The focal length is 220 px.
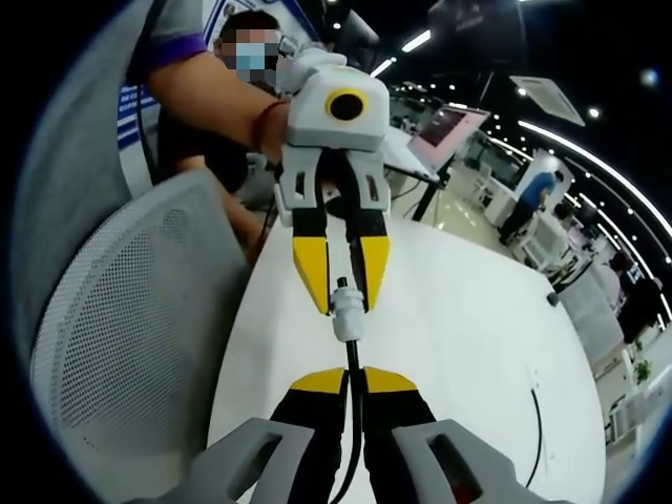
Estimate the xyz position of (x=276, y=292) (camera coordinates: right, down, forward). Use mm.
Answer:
(-102, 44, 314)

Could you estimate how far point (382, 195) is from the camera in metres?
0.164

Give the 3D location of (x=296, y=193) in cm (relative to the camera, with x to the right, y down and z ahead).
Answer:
(-3.5, -4.8, 14.8)

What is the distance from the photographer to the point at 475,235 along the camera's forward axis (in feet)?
9.468

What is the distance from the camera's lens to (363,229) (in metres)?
0.150

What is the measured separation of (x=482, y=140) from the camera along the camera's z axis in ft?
14.600

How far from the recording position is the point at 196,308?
0.221 meters

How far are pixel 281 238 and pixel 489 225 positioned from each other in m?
4.257

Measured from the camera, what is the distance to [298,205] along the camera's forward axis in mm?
145

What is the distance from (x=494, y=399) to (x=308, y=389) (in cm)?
38.2

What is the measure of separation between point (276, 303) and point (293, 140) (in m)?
0.222

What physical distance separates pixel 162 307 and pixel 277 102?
0.841 ft

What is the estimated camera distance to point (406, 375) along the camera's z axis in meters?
0.275

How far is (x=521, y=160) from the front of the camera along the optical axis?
3.936m

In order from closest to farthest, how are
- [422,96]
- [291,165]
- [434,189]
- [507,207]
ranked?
[291,165], [434,189], [507,207], [422,96]

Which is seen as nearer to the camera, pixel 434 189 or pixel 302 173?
pixel 302 173
